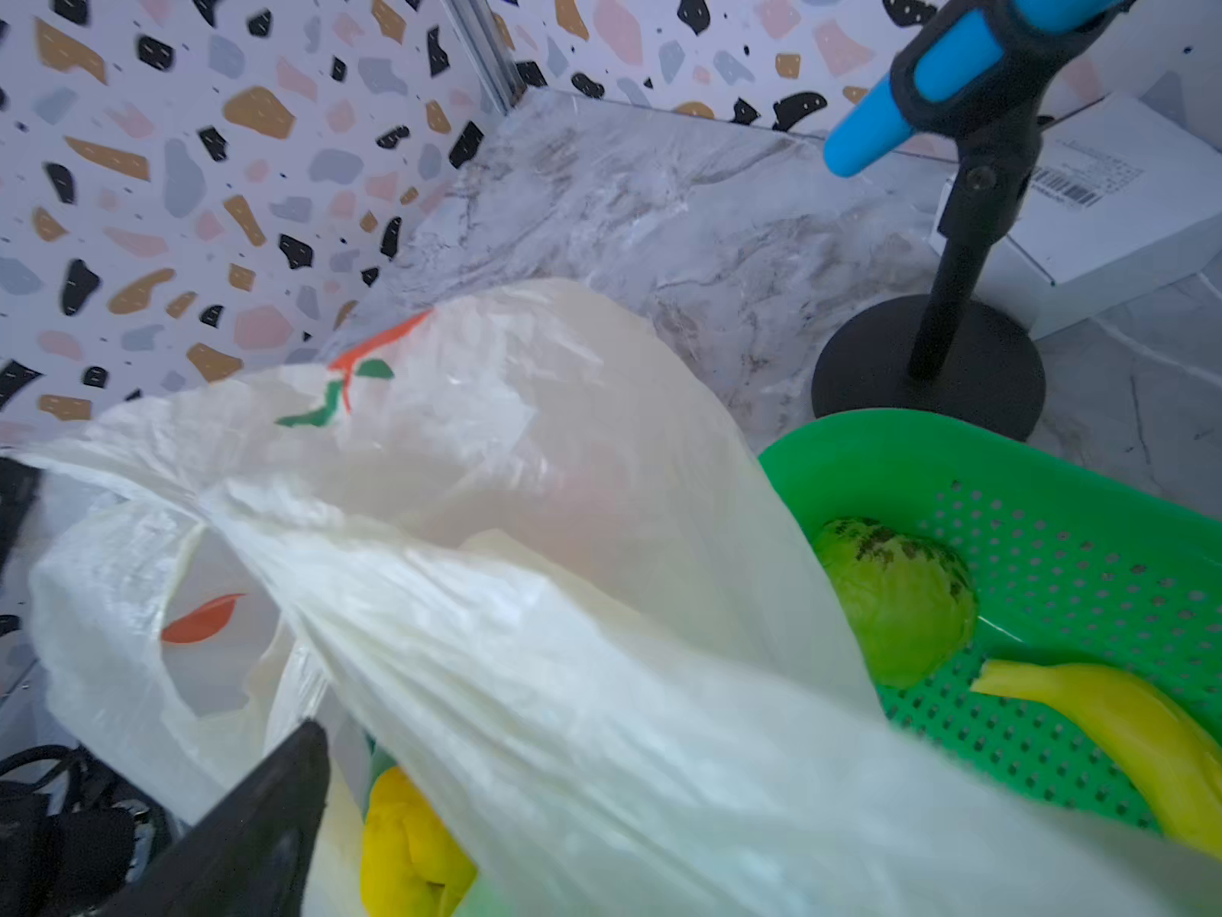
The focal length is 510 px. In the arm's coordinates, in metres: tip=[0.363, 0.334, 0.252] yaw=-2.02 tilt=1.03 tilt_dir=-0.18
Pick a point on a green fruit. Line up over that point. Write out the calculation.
Green fruit: at (897, 605)
Going straight down, the gripper lands at: (722, 754)
Error right in the image ≈ 0.088 m
Error up in the image ≈ 0.049 m
Image right, in the arm's axes = (cos(yaw), sin(yaw)) = (cos(-2.02), sin(-2.02)) = (-0.434, -0.901)
Image up, in the arm's axes = (-sin(yaw), cos(yaw)) = (0.901, -0.434)
Move = error right · image right + error up · image up = 0.088 · (-0.434, -0.901) + 0.049 · (0.901, -0.434) = (0.006, -0.101) m
Goal = tip + move = (0.363, 0.334) + (0.006, -0.101) = (0.369, 0.233) m
Length of the move = √(0.006² + (-0.101)²) = 0.101 m
Lined up before the move (within 0.02 m)? 0.101 ≥ 0.02, so no
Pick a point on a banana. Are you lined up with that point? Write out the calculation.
Banana: at (1141, 739)
Going straight down, the gripper lands at: (722, 754)
Error right in the image ≈ 0.165 m
Error up in the image ≈ 0.003 m
Image right, in the arm's axes = (cos(yaw), sin(yaw)) = (cos(-2.02), sin(-2.02)) = (-0.434, -0.901)
Image up, in the arm's axes = (-sin(yaw), cos(yaw)) = (0.901, -0.434)
Move = error right · image right + error up · image up = 0.165 · (-0.434, -0.901) + 0.003 · (0.901, -0.434) = (-0.069, -0.150) m
Goal = tip + move = (0.363, 0.334) + (-0.069, -0.150) = (0.294, 0.184) m
Length of the move = √((-0.069)² + (-0.150)²) = 0.165 m
Lined up (within 0.02 m)? 0.165 ≥ 0.02, so no
